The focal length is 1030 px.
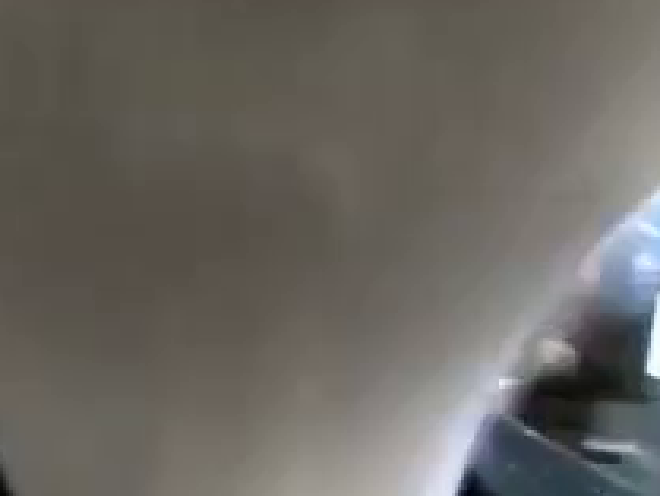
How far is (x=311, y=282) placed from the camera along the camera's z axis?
0.064 metres

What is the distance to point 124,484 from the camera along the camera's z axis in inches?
2.71

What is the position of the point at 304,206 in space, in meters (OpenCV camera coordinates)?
(-0.002, -0.002, 0.061)

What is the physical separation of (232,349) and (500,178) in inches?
0.75

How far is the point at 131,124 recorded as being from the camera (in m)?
0.057

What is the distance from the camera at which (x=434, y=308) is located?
6.8 cm

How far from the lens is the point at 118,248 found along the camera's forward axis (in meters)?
0.061

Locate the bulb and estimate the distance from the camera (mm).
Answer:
[225,131], 58 mm

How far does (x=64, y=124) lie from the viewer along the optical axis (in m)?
0.057

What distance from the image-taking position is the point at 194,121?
0.058 m

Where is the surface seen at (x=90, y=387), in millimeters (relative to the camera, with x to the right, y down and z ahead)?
(-16, 9, 66)

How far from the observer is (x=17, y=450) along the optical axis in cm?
6.9
